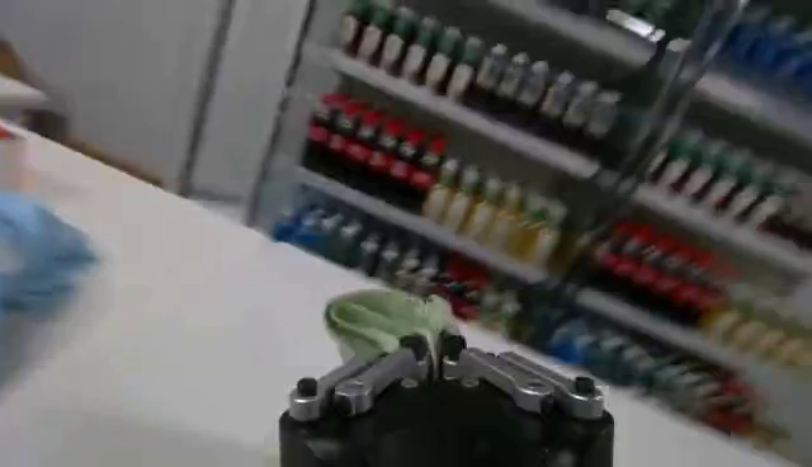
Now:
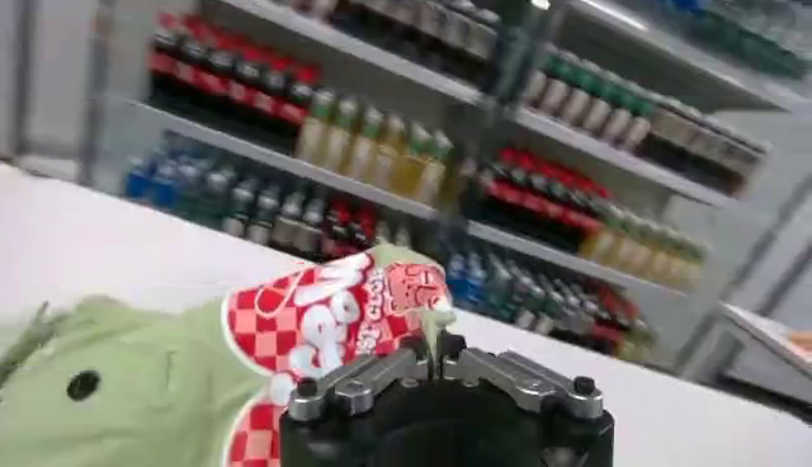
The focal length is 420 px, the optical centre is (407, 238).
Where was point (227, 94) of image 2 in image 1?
[368, 161]
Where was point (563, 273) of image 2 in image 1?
[676, 349]
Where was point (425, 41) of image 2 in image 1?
[547, 121]
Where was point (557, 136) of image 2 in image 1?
[673, 212]
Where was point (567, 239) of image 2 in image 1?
[682, 315]
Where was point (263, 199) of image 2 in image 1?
[385, 253]
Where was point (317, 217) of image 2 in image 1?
[431, 272]
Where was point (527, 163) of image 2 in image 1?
[642, 237]
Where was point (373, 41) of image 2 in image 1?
[499, 119]
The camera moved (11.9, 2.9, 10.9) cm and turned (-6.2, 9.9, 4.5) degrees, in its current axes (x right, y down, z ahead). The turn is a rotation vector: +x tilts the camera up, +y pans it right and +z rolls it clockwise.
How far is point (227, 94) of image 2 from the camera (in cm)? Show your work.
In image 1: (368, 161)
Lens distortion: small
Corrected for the turn = (368, 161) rotated by (6.2, -9.9, -4.5) degrees = (283, 116)
Shift in x = 283 - 227 = 56 px
Pixels from centre = 283 - 407 = -124 px
Depth = (focal length · move right - pixels from centre · move ahead) / shift = (420 · 11.9 - (-124) · 10.9) / 56 = (4998 - (-1351.6)) / 56 = 6349.6 / 56 = 113.4 cm
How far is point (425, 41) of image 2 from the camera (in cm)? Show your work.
In image 1: (547, 121)
Lens distortion: small
Corrected for the turn = (547, 121) rotated by (6.2, -9.9, -4.5) degrees = (463, 68)
Shift in x = 463 - 425 = 38 px
Pixels from centre = 463 - 407 = 56 px
Depth = (focal length · move right - pixels from centre · move ahead) / shift = (420 · 11.9 - 56 · 10.9) / 38 = (4998 - 610.4) / 38 = 4387.6 / 38 = 115.5 cm
